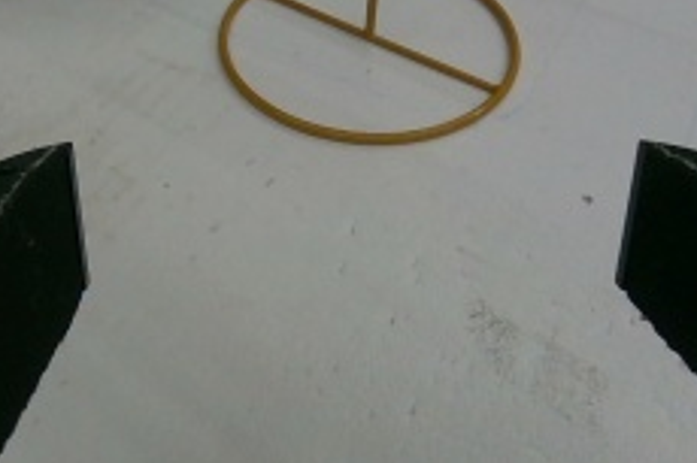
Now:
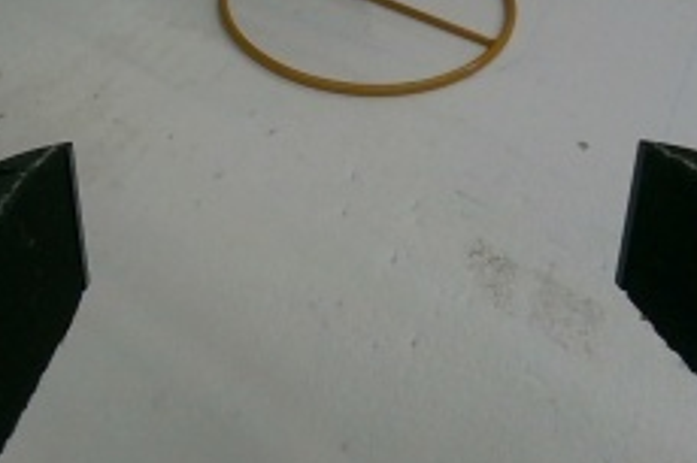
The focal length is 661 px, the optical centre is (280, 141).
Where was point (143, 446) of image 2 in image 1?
out of view
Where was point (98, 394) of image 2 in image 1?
out of view
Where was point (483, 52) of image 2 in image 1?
[486, 99]
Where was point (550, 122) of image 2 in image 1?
[553, 174]
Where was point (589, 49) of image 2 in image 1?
[594, 97]
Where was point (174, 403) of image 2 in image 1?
out of view
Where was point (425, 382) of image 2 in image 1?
[424, 456]
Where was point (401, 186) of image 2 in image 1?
[401, 241]
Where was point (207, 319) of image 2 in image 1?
[200, 383]
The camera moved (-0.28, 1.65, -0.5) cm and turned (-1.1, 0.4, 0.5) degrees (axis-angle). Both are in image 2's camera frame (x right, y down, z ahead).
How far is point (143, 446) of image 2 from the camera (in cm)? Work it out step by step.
Match in image 1: out of view, so can't triangulate
Depth by eye ≈ 20.2 cm
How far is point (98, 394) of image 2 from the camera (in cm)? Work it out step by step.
Match in image 1: out of view, so can't triangulate
Depth by eye ≈ 21.3 cm
